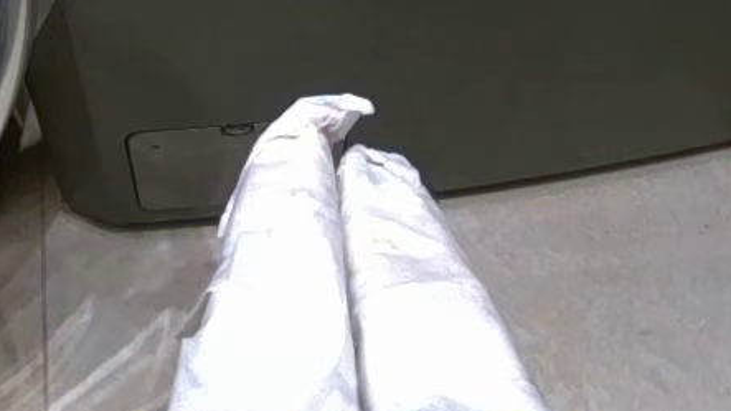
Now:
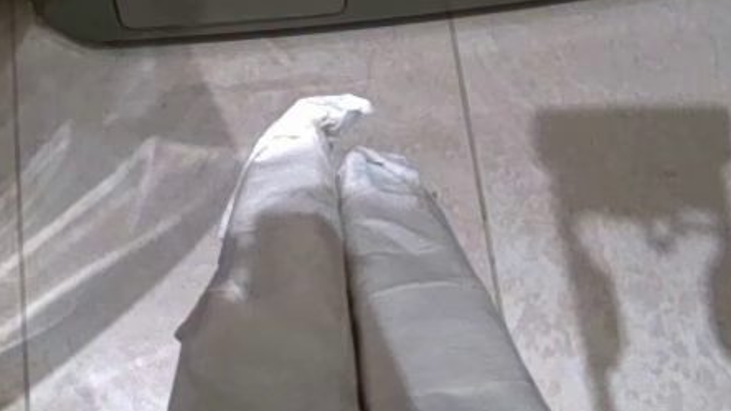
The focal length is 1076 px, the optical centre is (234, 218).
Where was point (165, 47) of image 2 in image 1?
[179, 229]
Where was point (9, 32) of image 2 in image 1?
[39, 218]
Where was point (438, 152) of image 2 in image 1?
hidden
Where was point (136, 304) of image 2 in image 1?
out of view
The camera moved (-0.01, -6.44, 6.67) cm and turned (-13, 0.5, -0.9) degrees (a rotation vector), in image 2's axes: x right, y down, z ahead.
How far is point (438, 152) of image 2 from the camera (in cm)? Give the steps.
In image 1: hidden, so can't triangulate
Estimated depth ≈ 78.7 cm
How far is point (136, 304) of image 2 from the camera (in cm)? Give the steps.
In image 1: out of view, so can't triangulate
Estimated depth ≈ 75.3 cm
